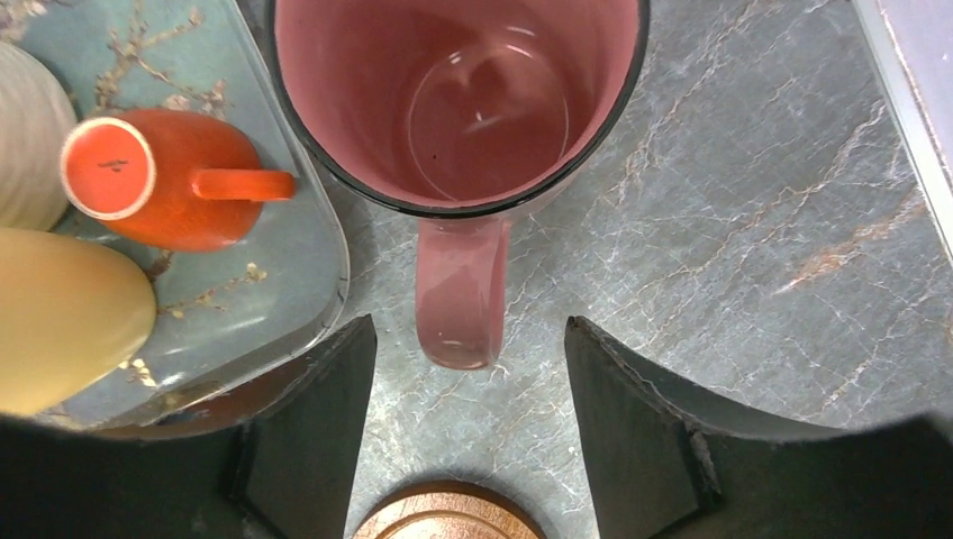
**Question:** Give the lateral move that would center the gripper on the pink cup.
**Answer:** From here, 7 mm to the left.

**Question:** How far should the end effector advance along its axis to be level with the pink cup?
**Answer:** 114 mm from the fingertips.

